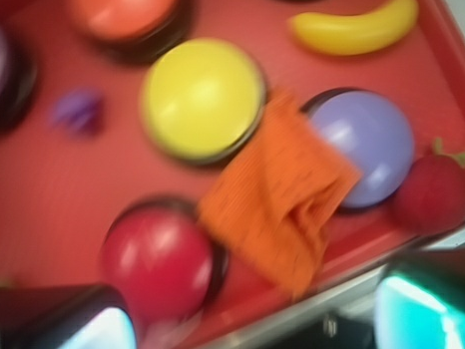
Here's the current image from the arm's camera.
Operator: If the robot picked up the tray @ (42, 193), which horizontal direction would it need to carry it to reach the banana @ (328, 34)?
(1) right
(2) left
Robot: (1) right
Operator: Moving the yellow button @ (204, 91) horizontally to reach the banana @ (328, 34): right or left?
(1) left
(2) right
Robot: (2) right
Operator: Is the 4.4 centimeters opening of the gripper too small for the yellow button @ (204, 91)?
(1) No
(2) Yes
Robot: (2) Yes
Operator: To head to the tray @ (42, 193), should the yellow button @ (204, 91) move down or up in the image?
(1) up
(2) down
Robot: (2) down
